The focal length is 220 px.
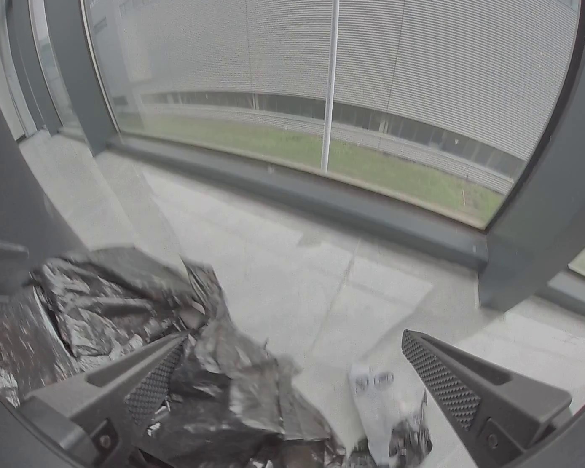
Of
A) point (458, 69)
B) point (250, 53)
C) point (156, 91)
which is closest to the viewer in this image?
point (458, 69)

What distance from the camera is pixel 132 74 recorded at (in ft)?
1.770

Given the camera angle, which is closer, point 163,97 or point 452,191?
point 452,191

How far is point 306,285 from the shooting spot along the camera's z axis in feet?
1.179

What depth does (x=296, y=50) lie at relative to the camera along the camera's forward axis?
33.7cm

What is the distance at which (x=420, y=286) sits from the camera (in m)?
0.346

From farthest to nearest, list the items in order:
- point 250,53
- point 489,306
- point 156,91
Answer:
point 156,91, point 250,53, point 489,306

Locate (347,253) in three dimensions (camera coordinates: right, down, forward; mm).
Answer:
(102, 37, 400)

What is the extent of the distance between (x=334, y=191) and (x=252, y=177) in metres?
0.189

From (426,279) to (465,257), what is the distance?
0.091 metres

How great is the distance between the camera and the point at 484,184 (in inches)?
12.63

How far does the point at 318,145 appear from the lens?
452mm

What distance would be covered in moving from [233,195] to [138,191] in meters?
0.303

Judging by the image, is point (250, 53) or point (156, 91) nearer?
point (250, 53)

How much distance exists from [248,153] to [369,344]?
1.656ft

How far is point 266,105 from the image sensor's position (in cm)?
44.5

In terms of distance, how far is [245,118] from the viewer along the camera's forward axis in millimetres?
492

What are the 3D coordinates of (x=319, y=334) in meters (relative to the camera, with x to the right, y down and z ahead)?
(0.040, 0.148, 0.305)

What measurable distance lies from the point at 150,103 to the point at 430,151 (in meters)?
0.842

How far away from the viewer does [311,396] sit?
0.818 ft

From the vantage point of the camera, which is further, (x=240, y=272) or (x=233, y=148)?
(x=233, y=148)

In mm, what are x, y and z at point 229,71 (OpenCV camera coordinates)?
(-150, -379, 425)

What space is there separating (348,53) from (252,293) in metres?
0.445
